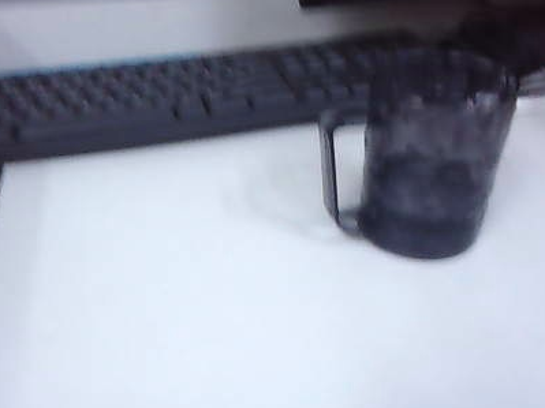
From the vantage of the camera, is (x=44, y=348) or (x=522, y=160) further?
(x=522, y=160)

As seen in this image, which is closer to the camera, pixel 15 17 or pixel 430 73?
pixel 430 73

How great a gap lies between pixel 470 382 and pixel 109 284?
0.638 ft

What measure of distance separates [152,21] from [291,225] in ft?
0.894

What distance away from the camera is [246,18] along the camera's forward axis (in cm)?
57.6

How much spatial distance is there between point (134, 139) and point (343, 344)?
0.780 feet

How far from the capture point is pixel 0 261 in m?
0.358

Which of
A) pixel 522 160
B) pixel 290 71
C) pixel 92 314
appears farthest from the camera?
pixel 290 71

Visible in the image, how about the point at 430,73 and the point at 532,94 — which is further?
the point at 532,94

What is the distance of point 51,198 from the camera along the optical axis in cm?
41.3

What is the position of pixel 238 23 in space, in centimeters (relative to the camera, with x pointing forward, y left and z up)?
(57.7, 3.1, 16.5)

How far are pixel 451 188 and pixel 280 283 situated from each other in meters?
0.105

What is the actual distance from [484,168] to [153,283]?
7.45 inches

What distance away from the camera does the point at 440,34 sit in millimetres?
609

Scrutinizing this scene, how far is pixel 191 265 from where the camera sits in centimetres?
35.6

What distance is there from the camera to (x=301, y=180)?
1.416 ft

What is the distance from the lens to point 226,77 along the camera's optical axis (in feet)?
1.697

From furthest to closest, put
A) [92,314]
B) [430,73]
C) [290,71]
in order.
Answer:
1. [290,71]
2. [430,73]
3. [92,314]

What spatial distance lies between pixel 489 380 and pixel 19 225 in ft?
0.939

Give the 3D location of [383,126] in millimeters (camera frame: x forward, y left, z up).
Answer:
(328, -58, 41)

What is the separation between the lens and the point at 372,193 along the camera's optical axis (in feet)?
1.167

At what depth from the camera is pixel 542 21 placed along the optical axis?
595 mm

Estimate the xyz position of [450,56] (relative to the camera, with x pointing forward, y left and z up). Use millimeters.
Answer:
(359, -101, 84)
